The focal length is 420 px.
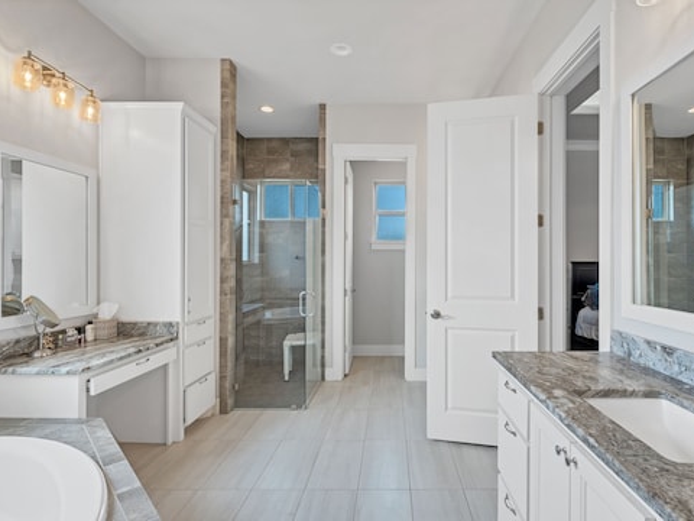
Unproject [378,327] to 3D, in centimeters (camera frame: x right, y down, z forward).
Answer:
(43, 88, 544)

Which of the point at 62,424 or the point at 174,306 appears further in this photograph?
the point at 174,306

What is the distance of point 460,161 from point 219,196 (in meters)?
1.94

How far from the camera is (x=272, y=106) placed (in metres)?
4.47

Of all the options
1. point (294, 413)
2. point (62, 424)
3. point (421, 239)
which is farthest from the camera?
point (421, 239)

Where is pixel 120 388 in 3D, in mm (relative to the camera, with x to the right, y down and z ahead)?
(-1471, 842, 2910)

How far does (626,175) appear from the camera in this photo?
1525mm

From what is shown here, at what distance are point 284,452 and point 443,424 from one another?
3.49 ft

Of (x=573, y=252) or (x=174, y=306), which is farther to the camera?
(x=573, y=252)

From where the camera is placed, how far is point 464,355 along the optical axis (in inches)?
107

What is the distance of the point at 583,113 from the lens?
152 inches

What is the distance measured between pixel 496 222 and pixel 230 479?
2.21 metres

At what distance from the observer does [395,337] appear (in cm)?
540

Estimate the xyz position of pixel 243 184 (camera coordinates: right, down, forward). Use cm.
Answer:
(-90, -68, 382)

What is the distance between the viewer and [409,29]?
290 centimetres

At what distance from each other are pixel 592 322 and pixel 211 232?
3.61m

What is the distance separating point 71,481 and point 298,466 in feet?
4.49

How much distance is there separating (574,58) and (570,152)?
2.78 m

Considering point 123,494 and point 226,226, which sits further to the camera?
point 226,226

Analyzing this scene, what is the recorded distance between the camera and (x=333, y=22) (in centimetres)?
287

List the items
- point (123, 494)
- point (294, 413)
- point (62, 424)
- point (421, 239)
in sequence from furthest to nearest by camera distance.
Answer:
point (421, 239)
point (294, 413)
point (62, 424)
point (123, 494)

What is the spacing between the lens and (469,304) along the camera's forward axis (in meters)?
2.69

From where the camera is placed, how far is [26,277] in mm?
2436
